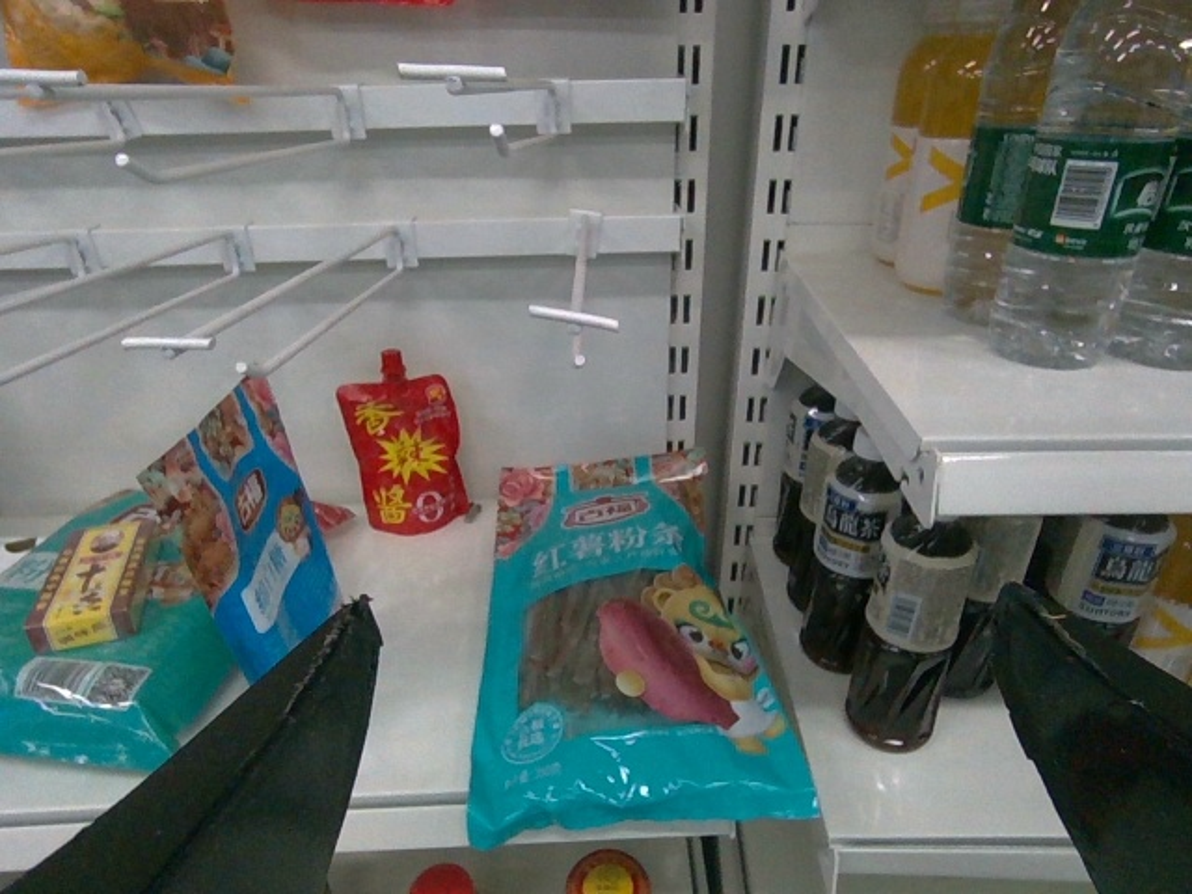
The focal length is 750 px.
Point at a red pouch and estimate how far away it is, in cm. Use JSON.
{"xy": [403, 423], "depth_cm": 65.6}
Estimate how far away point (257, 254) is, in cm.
59.8
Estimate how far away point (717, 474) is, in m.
0.783
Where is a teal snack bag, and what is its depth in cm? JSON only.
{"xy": [108, 703], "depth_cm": 45.2}
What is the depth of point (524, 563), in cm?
62.6
